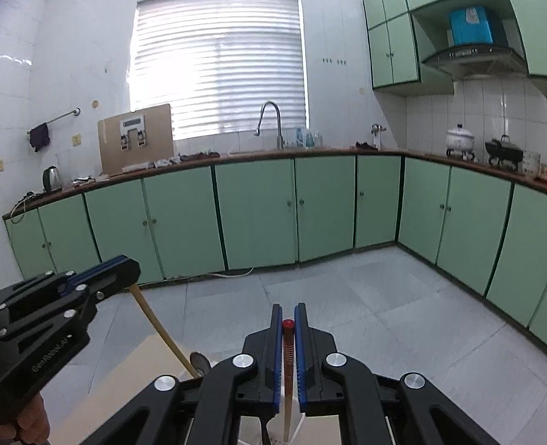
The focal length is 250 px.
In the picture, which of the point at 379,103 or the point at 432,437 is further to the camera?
the point at 379,103

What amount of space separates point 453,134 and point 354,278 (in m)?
1.245

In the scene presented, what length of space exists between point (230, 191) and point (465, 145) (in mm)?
1614

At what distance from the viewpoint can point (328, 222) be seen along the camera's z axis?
1.712m

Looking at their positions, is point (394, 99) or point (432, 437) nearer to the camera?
point (432, 437)

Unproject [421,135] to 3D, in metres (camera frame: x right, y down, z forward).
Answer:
(1.421, -0.889, 2.075)

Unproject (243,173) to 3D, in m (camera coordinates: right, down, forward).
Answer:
(-0.178, -0.292, 1.480)

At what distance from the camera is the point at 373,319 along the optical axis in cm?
116.4

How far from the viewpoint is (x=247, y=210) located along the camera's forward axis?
1.555 metres

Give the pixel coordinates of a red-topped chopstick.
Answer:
(287, 361)

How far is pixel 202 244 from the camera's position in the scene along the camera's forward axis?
61.56 inches

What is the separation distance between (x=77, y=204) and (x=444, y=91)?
113.32 inches

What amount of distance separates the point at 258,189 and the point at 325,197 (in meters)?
0.448

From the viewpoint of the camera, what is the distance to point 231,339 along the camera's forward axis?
1110 millimetres

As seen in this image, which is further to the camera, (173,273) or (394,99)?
(394,99)

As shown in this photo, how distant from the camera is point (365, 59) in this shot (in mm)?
1948

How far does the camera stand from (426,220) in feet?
5.145

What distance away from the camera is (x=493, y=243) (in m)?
1.007
